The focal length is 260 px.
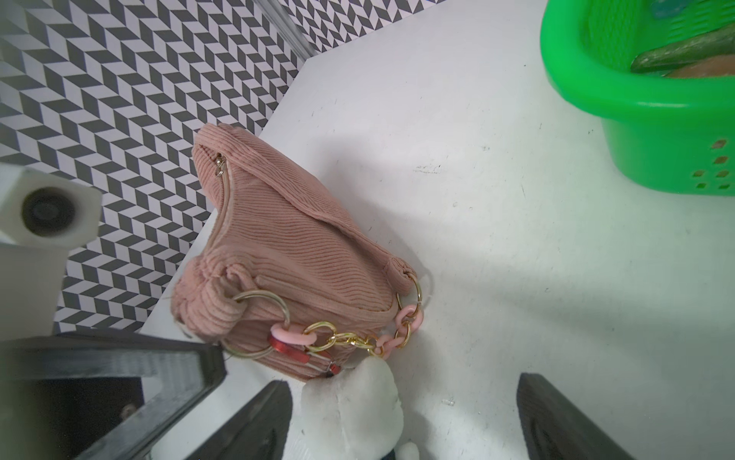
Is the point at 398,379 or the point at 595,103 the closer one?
the point at 595,103

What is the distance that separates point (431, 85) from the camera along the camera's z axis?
309 mm

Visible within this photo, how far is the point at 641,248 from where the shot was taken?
0.143 meters

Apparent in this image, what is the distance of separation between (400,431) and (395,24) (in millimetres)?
539

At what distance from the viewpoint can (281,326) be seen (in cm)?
12.8

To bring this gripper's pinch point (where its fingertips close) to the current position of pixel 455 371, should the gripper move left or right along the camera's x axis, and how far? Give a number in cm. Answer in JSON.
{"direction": "right", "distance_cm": 4.6}

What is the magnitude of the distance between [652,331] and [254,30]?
751 mm

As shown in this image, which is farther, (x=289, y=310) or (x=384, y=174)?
(x=384, y=174)

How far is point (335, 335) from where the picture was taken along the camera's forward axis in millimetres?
148

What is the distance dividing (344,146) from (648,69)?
29.5 cm

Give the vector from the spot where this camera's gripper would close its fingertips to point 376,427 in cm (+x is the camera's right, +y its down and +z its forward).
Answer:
(-0.4, 4.1, 3.8)

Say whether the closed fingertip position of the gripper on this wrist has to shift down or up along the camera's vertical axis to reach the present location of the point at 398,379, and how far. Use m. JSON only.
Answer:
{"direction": "down", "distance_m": 0.044}

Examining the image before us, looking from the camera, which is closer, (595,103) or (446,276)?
(595,103)

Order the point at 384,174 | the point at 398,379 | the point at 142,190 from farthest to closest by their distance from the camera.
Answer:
the point at 142,190
the point at 384,174
the point at 398,379

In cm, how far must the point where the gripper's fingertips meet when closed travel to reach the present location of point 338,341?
6.2

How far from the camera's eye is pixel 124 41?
1.410 ft

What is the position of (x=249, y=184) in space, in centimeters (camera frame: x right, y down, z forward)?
(-9.4, -3.6, 17.9)

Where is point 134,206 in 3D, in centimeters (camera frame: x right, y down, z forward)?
(-47.1, -5.8, 48.4)

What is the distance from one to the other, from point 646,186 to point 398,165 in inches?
7.60

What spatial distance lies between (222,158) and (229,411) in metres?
0.239

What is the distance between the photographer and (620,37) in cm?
14.8

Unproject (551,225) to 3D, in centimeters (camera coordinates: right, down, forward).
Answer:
(11.3, -0.9, 17.2)

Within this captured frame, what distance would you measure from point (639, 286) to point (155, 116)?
27.50 inches

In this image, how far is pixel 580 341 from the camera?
140 millimetres

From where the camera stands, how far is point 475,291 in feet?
0.595

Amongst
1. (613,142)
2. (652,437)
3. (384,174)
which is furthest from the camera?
(384,174)

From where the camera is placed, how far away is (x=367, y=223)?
0.878 feet
